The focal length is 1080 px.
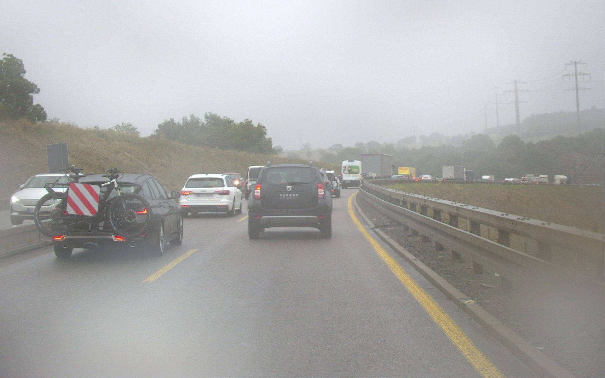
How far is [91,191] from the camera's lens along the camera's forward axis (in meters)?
16.7

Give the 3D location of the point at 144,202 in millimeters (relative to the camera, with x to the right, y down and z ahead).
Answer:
(-2430, 261, 16774)

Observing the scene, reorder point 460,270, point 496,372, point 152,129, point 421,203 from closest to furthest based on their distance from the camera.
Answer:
point 496,372, point 460,270, point 152,129, point 421,203

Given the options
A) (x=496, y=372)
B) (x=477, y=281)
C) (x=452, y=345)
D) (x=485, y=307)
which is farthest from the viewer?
(x=477, y=281)

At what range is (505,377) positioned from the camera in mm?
7679

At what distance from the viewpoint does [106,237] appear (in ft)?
54.7

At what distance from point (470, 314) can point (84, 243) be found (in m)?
7.61

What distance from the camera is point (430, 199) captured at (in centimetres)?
1958

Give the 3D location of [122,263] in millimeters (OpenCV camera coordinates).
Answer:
(-2760, 1205, 16696)

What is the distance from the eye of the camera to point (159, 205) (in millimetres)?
16749

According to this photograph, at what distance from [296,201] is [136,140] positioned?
6.04m

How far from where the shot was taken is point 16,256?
1646cm

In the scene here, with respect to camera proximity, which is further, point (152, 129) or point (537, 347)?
point (152, 129)

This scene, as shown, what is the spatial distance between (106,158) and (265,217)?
620 cm

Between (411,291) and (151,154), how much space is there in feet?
18.4

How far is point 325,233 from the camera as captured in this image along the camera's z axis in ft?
73.5

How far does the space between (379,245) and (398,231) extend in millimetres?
2961

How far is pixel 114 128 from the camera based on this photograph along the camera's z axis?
1671 cm

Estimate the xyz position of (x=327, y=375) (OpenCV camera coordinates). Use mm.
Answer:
(197, 1377, 7871)

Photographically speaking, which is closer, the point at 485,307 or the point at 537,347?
the point at 537,347

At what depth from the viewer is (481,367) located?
823cm

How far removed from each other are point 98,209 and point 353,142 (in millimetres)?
7141

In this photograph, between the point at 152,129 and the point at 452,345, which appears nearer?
the point at 452,345
